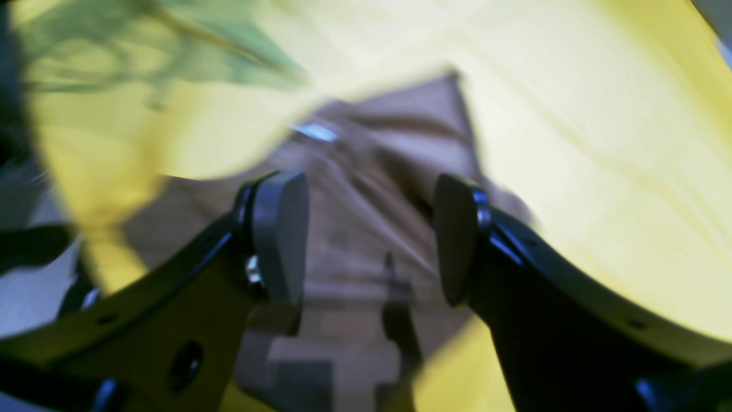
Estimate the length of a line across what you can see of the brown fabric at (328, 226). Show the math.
Actual size ≈ 20.4 cm
Edges: (284, 143), (409, 377)
Apparent size = √((409 − 284)² + (377 − 143)²) = 265 px
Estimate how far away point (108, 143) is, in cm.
24.4
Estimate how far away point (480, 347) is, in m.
0.229
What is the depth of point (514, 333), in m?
0.074
